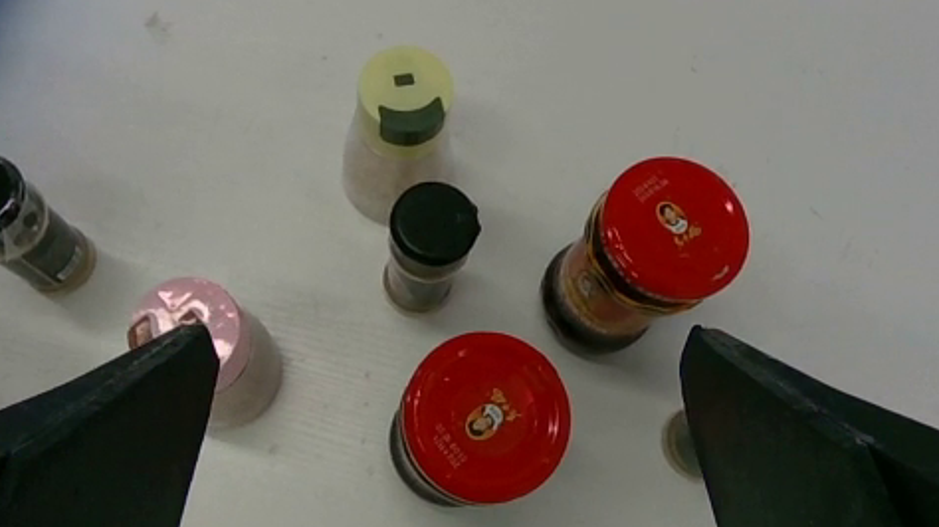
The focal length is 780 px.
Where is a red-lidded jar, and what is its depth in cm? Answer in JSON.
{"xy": [478, 438], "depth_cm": 29.6}
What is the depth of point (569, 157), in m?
0.490
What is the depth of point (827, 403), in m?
0.099
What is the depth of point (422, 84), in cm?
37.5
